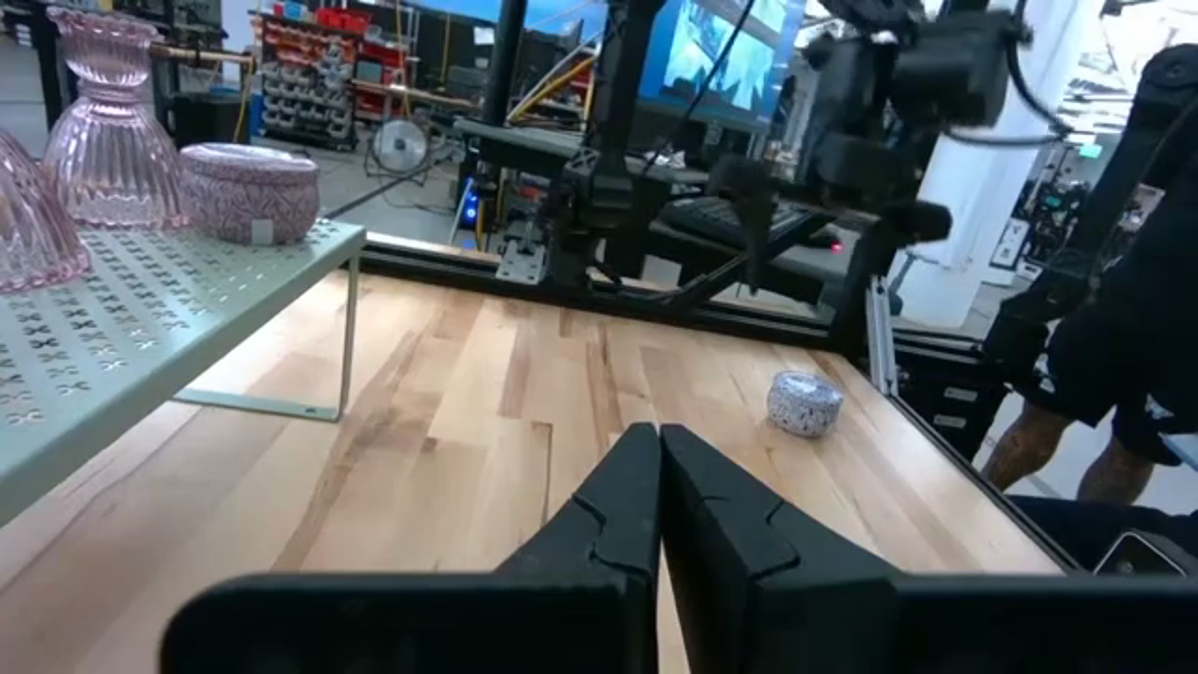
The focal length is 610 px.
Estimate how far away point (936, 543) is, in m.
0.419
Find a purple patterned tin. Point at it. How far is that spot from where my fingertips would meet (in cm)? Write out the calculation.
Where the fingertips would meet: at (660, 449), depth ~ 11.0 cm
Purple patterned tin: at (251, 195), depth ~ 28.9 cm
Forward = object depth - fingertip depth = 28.9 - 11.0 = 17.9 cm
Right of the fingertips ~ -18.0 cm
Down from the fingertips ~ -9.0 cm
Straight-line distance = sqrt(forward**2 + right**2 + down**2) = sqrt(17.9**2 + (-18.0)**2 + (-9.0)**2) = 26.9 cm
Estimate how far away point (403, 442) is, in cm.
40.9
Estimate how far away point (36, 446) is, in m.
0.143
